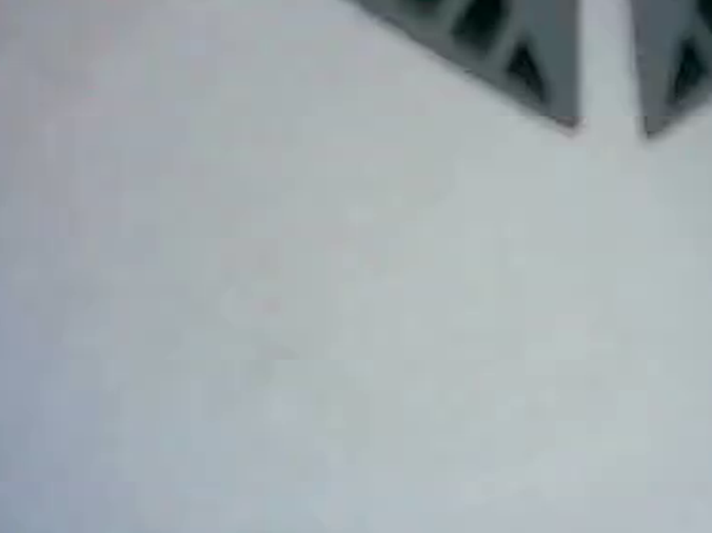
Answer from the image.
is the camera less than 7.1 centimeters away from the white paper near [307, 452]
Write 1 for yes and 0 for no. 0
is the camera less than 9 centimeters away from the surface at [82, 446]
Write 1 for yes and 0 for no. 0
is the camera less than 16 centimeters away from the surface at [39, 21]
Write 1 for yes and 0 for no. 0
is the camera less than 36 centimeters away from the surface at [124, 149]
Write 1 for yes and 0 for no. 1
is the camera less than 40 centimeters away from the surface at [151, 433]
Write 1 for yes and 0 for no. 1
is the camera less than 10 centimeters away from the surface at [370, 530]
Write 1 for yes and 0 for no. 0
